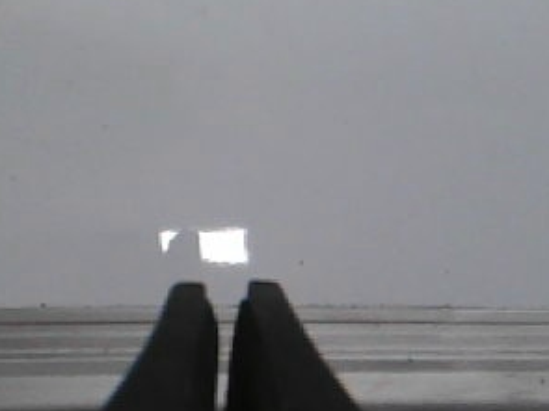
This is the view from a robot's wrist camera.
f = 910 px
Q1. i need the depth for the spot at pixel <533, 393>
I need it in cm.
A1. around 18.3 centimeters

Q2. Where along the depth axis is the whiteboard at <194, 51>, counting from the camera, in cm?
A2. around 18.4 centimeters

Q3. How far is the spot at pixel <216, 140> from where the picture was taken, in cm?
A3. around 18.4 centimeters

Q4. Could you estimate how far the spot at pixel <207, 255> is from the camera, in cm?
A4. around 18.2 centimeters

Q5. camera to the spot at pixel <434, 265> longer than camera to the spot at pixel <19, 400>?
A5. yes

